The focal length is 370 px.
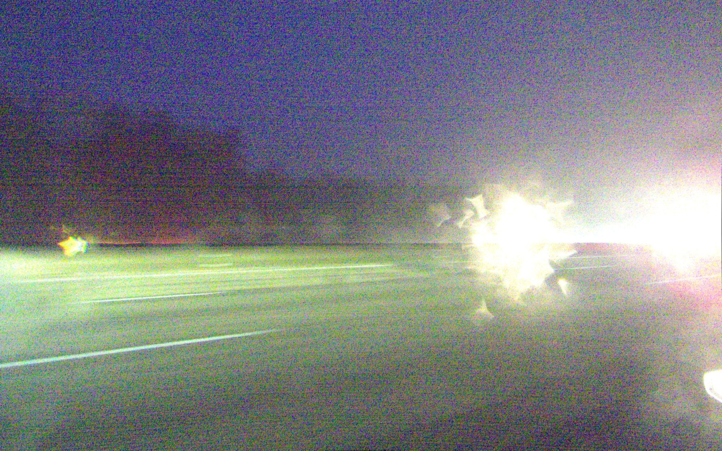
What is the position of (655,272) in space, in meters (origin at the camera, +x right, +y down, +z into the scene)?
(10.56, 1.55, 13.40)

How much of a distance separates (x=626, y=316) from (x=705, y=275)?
9686 mm

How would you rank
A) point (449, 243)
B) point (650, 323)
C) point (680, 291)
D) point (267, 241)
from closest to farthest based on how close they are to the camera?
point (650, 323) < point (680, 291) < point (267, 241) < point (449, 243)

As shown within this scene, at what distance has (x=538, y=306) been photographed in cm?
739

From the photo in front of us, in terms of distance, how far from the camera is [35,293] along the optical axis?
7.75m

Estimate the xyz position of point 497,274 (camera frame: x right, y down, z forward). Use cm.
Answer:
(444, 149, 1226)

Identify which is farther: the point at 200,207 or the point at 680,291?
the point at 200,207

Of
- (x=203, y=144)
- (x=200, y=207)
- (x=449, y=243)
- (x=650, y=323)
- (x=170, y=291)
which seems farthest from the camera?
(x=203, y=144)

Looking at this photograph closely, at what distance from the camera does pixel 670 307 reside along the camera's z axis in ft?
24.1

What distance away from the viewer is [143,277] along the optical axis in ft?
33.7

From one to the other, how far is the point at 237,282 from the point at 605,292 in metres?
9.22

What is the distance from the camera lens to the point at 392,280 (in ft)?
34.7

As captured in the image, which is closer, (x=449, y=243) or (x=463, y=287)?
(x=463, y=287)

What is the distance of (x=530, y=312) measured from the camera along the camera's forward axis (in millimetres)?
6823

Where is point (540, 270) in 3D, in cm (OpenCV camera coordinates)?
(642, 147, 1340)

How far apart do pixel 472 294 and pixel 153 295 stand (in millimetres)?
7040

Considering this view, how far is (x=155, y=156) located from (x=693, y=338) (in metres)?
45.3

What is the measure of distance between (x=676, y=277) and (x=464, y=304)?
30.2 feet

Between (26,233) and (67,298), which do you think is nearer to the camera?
(67,298)

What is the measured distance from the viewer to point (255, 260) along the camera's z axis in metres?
13.8

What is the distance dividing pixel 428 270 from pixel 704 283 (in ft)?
26.4

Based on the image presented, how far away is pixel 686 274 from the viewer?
1305 cm

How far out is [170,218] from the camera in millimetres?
39229
